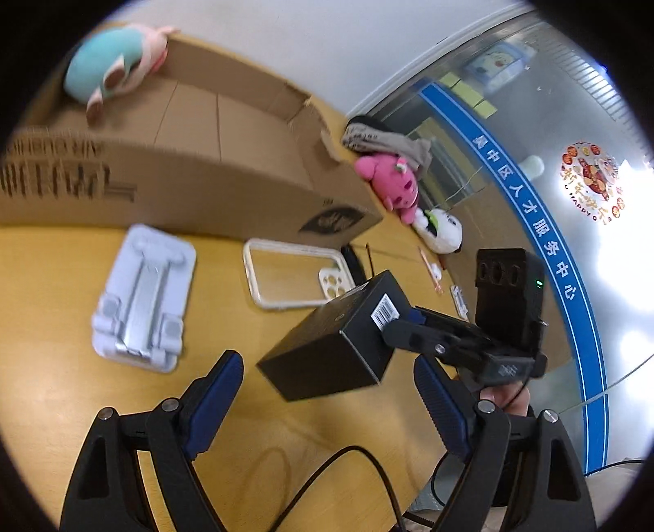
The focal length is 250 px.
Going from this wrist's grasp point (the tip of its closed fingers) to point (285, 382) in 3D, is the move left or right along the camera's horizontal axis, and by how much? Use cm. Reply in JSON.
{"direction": "left", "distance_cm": 3.4}

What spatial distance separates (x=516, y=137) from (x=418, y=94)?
1.600ft

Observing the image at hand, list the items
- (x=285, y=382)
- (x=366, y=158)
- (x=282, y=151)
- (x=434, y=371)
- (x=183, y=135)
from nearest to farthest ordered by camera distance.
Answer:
(x=434, y=371)
(x=285, y=382)
(x=183, y=135)
(x=282, y=151)
(x=366, y=158)

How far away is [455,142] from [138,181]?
102.3 cm

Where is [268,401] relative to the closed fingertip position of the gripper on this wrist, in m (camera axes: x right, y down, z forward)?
(-0.049, 0.063, 0.057)

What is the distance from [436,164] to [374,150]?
35.5cm

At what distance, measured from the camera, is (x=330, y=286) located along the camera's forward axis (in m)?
0.31

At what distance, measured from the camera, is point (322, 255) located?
32.8 cm

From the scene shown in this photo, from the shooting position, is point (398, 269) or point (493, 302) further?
point (398, 269)

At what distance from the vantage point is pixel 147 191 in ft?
0.46

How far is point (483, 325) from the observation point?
0.21m

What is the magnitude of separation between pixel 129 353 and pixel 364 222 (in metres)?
0.28

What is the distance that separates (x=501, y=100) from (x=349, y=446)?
1.19m

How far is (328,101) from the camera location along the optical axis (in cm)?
86.1

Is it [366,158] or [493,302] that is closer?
[493,302]

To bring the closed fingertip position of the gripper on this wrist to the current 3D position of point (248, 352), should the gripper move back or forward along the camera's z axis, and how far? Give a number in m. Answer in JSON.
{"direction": "forward", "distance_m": 0.066}

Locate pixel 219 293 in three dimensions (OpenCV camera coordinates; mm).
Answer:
(-95, 8, 202)

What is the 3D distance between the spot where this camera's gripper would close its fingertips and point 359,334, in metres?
0.02

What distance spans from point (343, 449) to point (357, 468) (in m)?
0.03

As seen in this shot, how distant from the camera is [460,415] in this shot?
0.214 ft

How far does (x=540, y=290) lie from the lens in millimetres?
155

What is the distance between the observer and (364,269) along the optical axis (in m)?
0.40

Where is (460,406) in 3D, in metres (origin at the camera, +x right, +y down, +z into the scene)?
(0.044, 0.041, 0.069)

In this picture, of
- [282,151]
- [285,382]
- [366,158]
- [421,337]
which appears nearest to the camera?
[421,337]

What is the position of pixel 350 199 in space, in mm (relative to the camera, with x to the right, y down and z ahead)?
(31, -119, 344)

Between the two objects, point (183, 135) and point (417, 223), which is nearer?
point (183, 135)

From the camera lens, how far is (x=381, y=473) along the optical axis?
0.22 metres
